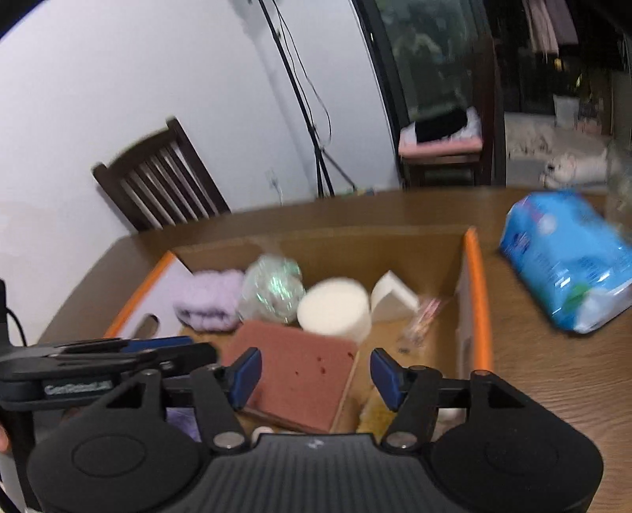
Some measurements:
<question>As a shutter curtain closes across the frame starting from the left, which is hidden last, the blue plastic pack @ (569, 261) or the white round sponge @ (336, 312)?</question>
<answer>the blue plastic pack</answer>
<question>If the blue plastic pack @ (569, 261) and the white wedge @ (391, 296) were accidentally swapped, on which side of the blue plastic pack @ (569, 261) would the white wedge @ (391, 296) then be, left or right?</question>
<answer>right</answer>
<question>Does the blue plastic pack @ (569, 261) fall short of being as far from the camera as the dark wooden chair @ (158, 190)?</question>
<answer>yes</answer>
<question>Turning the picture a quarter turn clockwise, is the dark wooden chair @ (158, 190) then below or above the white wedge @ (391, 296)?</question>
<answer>above</answer>
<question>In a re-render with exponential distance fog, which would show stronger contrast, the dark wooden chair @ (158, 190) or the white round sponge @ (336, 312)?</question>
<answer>the white round sponge</answer>
